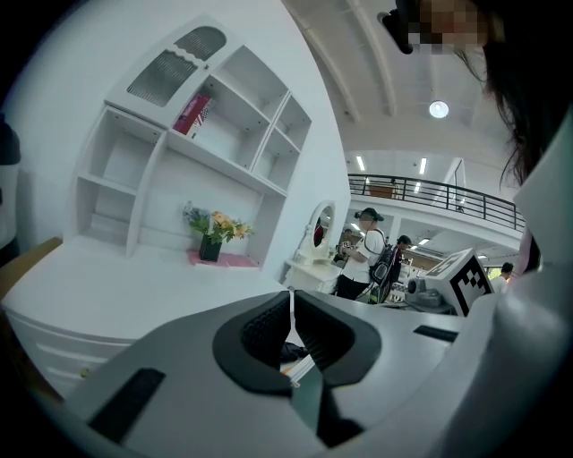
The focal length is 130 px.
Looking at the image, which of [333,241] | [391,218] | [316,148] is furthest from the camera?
[391,218]

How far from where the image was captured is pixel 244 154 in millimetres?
698

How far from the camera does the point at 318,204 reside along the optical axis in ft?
5.383

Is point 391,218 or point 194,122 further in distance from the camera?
point 391,218

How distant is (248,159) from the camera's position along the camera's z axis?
0.656 metres

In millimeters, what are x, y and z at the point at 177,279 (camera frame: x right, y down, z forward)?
(-402, 194, 391)

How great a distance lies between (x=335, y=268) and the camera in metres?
1.732

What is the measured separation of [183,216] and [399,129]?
6.376 meters

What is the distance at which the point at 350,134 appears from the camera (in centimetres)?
437.1

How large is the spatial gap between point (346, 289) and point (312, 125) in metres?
1.602

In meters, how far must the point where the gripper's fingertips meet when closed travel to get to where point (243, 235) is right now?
0.621

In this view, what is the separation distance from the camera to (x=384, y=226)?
379.2 centimetres

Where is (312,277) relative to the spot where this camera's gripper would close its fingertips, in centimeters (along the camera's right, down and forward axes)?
(21.4, 42.7, 109.3)

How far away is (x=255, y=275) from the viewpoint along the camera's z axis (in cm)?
73.6

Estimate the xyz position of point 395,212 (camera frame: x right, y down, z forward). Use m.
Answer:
(3.231, -0.425, 3.442)

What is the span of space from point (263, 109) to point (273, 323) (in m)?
1.088

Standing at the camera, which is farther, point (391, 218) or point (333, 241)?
point (391, 218)

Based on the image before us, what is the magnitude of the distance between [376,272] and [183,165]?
1836 mm

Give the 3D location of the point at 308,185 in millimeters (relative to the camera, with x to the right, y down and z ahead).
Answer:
(216, -439, 1400)

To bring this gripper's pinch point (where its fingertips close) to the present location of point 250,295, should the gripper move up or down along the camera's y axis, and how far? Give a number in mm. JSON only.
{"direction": "down", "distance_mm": 230}

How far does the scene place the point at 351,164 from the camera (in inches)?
200.94

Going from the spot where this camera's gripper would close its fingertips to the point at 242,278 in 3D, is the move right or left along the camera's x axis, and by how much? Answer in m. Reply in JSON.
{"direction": "left", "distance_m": 0.238}

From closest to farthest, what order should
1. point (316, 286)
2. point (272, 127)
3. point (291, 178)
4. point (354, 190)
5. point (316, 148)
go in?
point (272, 127) → point (291, 178) → point (316, 286) → point (316, 148) → point (354, 190)

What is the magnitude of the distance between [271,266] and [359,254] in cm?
92.6

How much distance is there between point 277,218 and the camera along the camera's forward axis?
86.3 centimetres

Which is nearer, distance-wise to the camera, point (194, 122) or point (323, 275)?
point (194, 122)

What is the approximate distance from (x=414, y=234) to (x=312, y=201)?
167.83 inches
